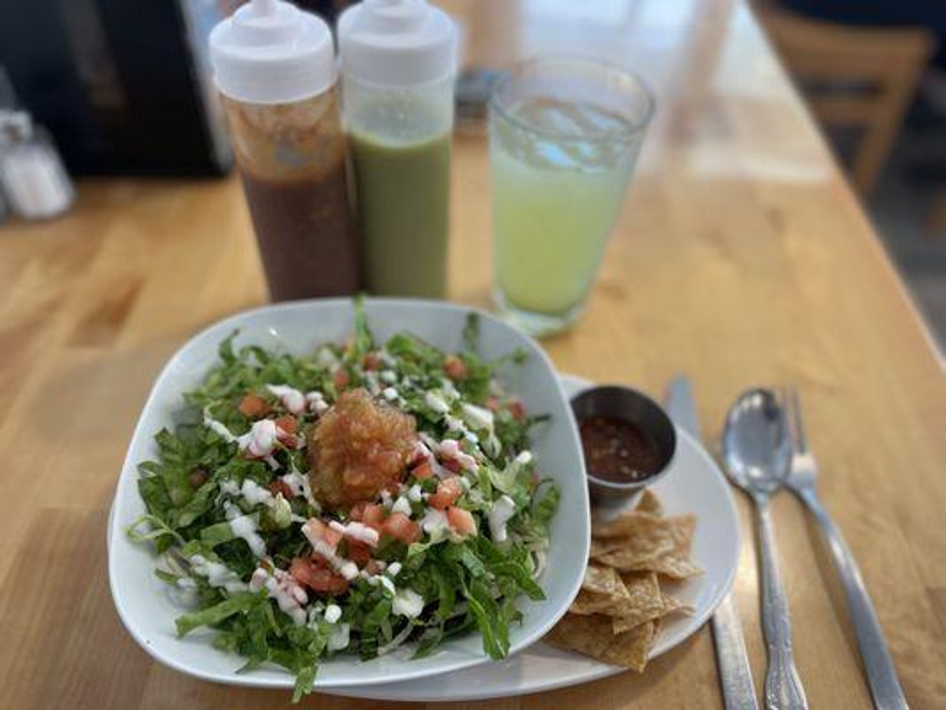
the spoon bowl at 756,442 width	1.3 in
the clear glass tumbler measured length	5.8 in
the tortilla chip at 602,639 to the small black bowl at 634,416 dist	4.4 in
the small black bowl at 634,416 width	2.2 in
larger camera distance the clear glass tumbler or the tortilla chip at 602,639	The clear glass tumbler
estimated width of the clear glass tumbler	2.8 in
